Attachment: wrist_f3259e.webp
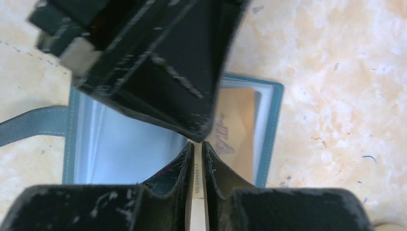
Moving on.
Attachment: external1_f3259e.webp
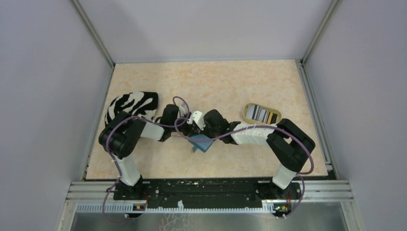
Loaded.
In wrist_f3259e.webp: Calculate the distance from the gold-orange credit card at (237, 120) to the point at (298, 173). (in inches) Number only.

3.4

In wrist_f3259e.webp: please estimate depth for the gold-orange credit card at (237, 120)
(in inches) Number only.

6.4

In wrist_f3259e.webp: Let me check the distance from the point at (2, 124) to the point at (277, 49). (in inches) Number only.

8.1

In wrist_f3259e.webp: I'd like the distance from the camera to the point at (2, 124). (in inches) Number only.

5.3

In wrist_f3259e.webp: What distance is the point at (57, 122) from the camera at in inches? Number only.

5.6

